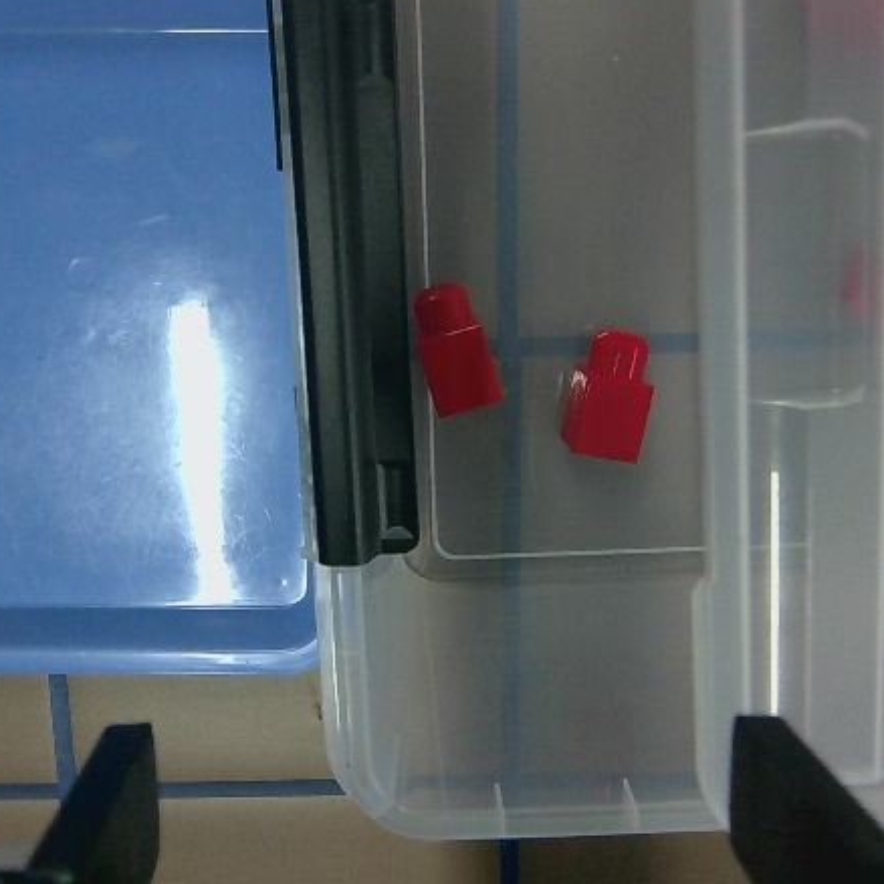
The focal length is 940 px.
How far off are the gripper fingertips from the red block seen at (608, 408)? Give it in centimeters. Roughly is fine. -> Roughly 28 cm
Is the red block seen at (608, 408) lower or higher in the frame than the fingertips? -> Higher
